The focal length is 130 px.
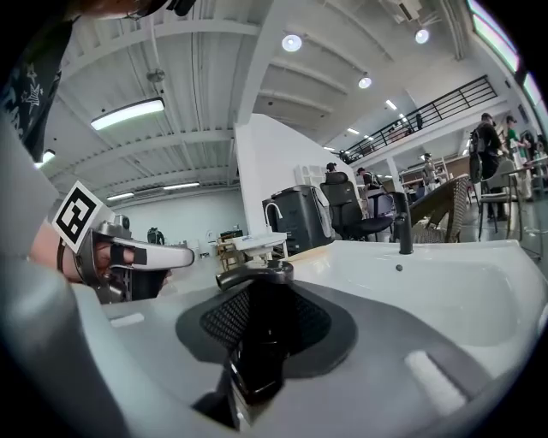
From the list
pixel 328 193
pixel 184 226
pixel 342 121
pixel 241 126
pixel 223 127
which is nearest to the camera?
pixel 328 193

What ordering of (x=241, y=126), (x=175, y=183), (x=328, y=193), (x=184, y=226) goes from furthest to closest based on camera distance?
(x=184, y=226), (x=175, y=183), (x=241, y=126), (x=328, y=193)

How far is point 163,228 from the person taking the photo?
13.755ft

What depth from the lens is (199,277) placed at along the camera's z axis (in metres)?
2.43

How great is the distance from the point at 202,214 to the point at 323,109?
24.966 ft

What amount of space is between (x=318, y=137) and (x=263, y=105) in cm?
375.0

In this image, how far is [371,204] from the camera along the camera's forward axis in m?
1.39

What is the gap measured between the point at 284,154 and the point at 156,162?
11.089 ft

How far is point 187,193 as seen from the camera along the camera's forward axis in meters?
4.49

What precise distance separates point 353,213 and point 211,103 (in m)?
2.60

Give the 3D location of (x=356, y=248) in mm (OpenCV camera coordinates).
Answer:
(336, 126, 441)

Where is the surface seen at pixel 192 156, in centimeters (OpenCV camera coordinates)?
(-202.1, -153.9, 291.0)

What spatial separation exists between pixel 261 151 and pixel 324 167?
180.1 cm

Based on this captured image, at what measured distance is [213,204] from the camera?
4.99 meters

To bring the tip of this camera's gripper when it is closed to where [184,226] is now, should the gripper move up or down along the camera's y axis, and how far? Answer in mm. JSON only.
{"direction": "down", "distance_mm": 345}

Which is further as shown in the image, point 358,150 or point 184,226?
point 358,150

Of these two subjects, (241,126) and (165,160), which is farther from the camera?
(165,160)

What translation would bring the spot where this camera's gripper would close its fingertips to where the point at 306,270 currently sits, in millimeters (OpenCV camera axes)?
(124, 120, 277)

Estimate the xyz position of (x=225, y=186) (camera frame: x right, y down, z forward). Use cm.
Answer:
(-180.3, -118.6, 504.7)

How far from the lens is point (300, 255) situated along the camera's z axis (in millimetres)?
513

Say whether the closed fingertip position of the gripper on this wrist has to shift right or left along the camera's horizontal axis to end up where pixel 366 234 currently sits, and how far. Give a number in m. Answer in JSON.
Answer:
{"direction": "right", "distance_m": 0.886}

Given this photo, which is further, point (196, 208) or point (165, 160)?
point (196, 208)

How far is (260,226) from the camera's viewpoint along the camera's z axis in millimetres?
1840

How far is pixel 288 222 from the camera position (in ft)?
5.72

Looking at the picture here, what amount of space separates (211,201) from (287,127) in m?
3.84

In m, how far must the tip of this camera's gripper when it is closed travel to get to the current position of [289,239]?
1.68

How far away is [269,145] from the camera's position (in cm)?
296.8
